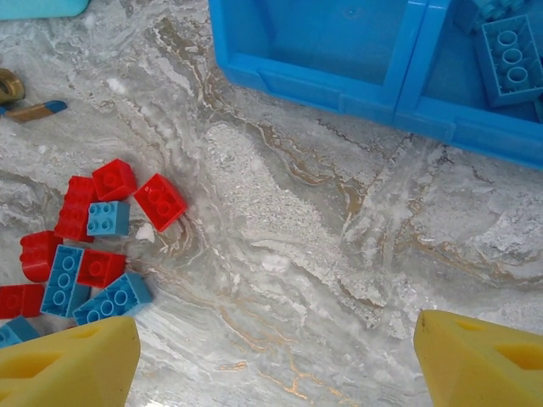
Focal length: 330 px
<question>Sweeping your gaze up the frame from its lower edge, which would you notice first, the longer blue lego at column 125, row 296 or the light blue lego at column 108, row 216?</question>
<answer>The longer blue lego.</answer>
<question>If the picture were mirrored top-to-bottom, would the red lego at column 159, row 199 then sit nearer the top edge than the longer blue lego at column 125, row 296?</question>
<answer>No.</answer>
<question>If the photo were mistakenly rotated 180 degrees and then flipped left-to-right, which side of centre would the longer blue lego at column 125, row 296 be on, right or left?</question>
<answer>Left.</answer>
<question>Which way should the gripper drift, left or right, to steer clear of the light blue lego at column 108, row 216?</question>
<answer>Right.</answer>
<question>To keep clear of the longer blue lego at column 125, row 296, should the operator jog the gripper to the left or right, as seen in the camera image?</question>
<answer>Right.</answer>
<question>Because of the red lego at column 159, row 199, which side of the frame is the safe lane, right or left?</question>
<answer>Right.</answer>
